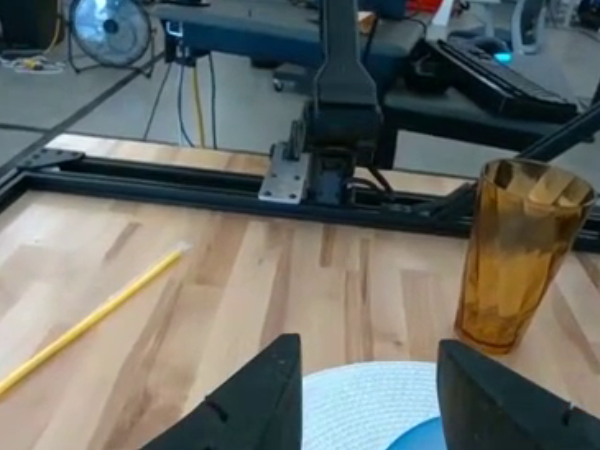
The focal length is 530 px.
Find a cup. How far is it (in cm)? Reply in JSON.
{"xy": [515, 248], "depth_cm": 42.3}
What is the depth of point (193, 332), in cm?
46.0
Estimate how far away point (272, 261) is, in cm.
56.2
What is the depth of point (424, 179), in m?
0.762
